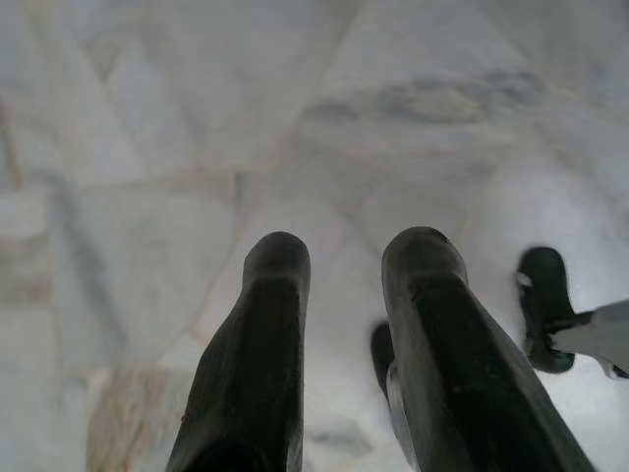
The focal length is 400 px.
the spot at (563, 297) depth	57 centimetres.
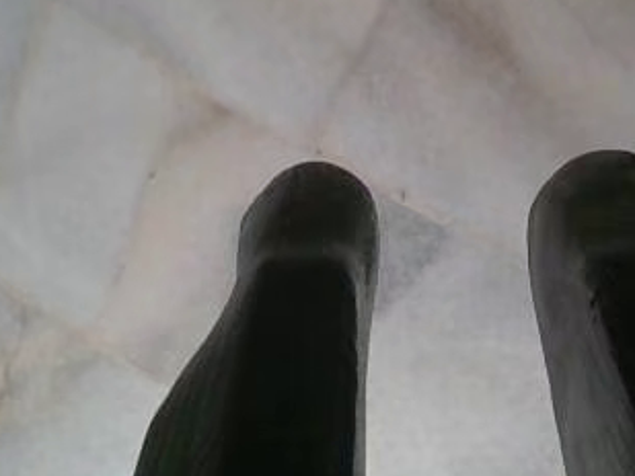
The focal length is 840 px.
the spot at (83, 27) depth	69 centimetres.
